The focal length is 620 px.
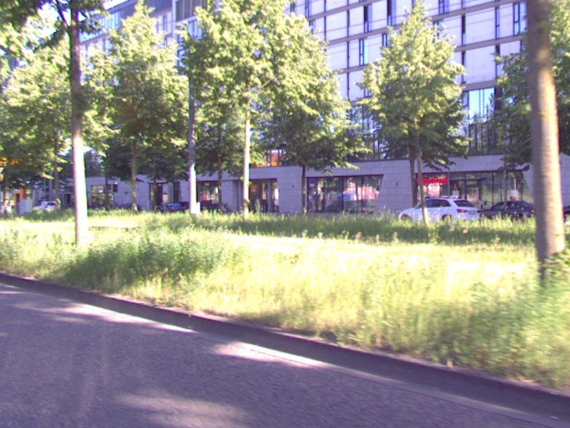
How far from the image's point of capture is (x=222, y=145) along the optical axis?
50239mm

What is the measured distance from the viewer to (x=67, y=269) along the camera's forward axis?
10618 millimetres

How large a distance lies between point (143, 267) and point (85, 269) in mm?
1097

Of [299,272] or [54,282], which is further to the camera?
[54,282]

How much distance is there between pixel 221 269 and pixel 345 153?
112 feet

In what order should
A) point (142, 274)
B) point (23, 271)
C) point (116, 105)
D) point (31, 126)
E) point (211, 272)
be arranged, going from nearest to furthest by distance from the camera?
point (211, 272) → point (142, 274) → point (23, 271) → point (116, 105) → point (31, 126)

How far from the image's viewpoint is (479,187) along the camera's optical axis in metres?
46.9

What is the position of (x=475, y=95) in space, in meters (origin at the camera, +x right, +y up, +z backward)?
(14.97, 9.11, -46.75)

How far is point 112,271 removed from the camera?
32.1ft

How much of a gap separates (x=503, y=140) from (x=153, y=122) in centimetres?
1838

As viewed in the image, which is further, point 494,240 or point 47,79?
point 47,79

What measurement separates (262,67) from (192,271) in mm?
17091

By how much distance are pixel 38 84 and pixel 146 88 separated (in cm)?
1168

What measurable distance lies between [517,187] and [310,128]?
1685 centimetres

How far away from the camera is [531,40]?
5217 millimetres

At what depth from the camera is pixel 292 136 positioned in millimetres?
42044

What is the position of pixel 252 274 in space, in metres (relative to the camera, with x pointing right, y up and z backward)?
(-0.42, -0.82, -8.93)

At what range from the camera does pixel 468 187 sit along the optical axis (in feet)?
156

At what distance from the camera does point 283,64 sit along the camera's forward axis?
2642 cm

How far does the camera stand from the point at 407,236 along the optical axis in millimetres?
17741

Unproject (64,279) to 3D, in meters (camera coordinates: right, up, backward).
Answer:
(-3.24, -0.93, -10.04)

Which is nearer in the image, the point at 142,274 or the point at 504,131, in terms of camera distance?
the point at 142,274

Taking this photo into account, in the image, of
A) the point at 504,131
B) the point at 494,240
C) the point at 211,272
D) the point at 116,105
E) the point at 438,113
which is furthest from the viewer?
the point at 116,105
